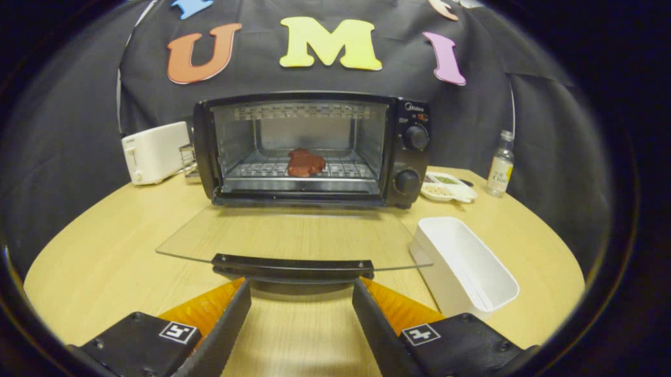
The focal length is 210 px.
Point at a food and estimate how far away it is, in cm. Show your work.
Position in the image: (307, 164)
Edges: (289, 161), (325, 165)
Apparent span = √((325 − 289)² + (165 − 161)²) = 36 px
Actual span ≈ 5.9 cm
Distance = focal length × actual span / apparent span = 210 × 5.9 / 36 = 34.4 cm
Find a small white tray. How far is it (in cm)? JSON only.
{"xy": [444, 188], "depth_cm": 38.2}
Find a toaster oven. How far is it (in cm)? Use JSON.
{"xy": [264, 129], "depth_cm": 45.2}
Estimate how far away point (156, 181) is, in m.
0.436
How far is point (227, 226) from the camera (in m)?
0.274
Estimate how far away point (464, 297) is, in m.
0.109
